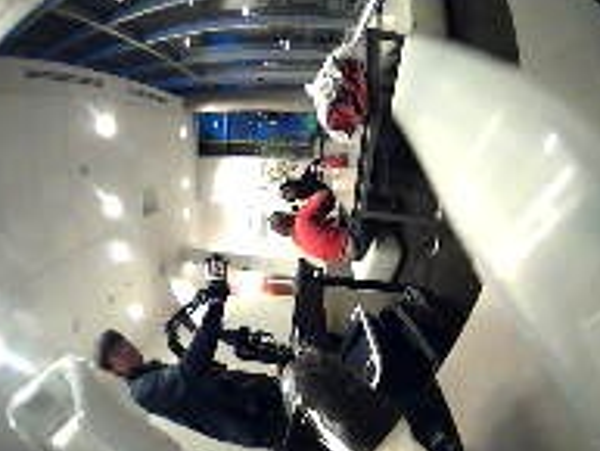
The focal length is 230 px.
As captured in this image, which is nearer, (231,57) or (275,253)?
(231,57)

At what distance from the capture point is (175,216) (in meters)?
5.16

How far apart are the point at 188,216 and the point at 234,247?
149.1 cm

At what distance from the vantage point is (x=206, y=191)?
242.32 inches

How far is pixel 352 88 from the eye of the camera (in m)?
1.11

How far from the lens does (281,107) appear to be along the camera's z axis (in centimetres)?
481.1

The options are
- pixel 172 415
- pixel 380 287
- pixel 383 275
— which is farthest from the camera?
pixel 383 275

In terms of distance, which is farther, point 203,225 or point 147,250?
point 203,225

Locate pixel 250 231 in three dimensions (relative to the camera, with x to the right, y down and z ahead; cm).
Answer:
(-129.7, 15.2, 611.4)

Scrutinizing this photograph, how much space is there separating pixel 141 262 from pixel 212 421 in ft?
14.35

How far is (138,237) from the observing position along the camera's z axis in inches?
155.74

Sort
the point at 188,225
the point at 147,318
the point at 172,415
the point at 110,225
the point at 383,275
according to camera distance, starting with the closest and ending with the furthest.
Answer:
the point at 172,415, the point at 383,275, the point at 110,225, the point at 147,318, the point at 188,225

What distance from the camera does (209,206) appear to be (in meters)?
6.17

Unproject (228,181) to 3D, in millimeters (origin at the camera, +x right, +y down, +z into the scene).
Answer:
(-1876, -1194, 6094)

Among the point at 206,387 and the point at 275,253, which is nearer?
the point at 206,387

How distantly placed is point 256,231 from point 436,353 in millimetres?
5749

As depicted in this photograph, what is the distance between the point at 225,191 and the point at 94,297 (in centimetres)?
408.4

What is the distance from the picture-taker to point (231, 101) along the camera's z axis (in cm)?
486.6

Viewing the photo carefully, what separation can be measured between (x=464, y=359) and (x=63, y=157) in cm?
427.6

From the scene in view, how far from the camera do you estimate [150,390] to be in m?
0.71

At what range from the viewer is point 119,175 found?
3427 mm

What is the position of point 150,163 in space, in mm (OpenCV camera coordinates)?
(-2996, -1358, 4203)

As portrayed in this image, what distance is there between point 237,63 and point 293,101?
54.40 inches
